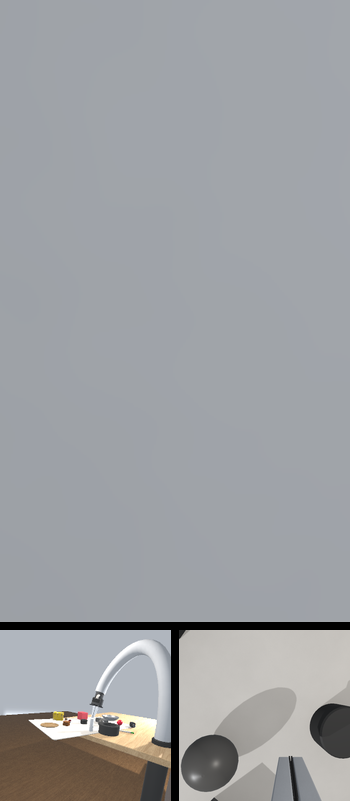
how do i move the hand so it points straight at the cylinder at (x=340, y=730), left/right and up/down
The offset is 0.044 m right and 0.013 m up.

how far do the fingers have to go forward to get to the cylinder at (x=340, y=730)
Something like 0.026 m.

